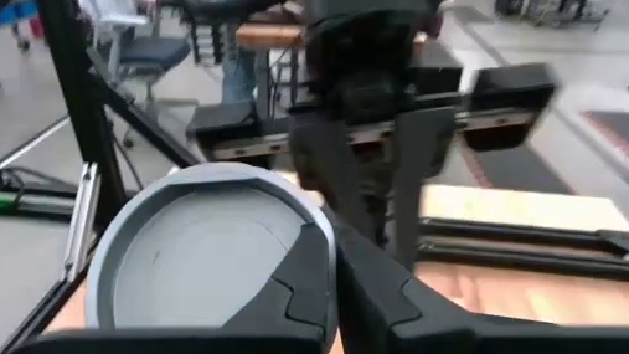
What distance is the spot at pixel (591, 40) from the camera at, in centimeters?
501.8 cm
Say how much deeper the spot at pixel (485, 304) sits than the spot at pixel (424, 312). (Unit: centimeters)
42.3 cm
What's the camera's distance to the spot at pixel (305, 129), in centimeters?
19.7 cm
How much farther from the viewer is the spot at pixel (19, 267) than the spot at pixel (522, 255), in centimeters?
114.4 cm
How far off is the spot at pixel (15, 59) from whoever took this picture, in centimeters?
414.8 cm
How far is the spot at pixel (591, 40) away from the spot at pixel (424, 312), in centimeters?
617.6 cm
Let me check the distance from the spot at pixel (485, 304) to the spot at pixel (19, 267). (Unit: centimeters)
193.0 cm
